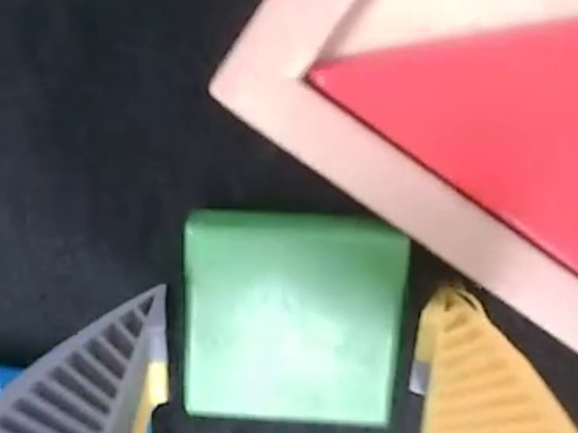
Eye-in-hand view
[request] check: width of the green square < 2 cm? Yes or no?
[reply] No
